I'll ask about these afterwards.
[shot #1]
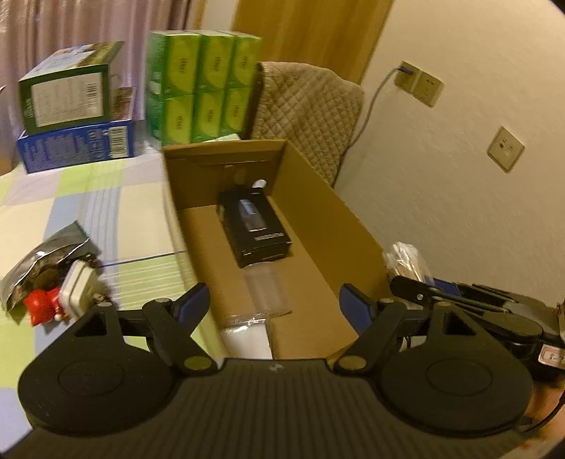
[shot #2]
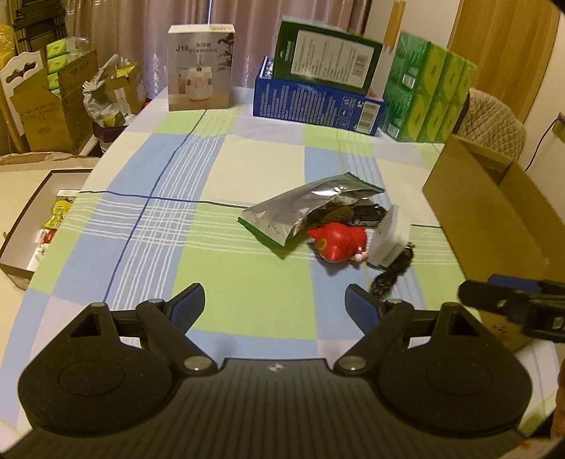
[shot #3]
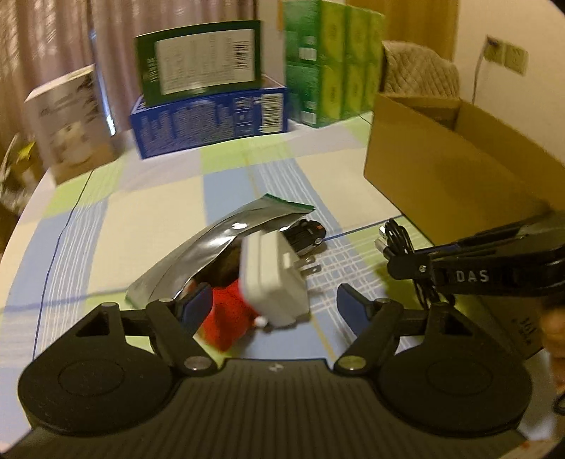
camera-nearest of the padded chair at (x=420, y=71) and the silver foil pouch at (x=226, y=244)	silver foil pouch
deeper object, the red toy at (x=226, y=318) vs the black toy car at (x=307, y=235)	black toy car
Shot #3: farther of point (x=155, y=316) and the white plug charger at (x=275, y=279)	white plug charger at (x=275, y=279)
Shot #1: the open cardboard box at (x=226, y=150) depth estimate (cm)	39.5
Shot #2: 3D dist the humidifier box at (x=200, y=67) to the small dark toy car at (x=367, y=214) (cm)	42.5
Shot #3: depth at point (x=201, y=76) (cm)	36.5
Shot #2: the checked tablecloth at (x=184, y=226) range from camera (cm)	31.4
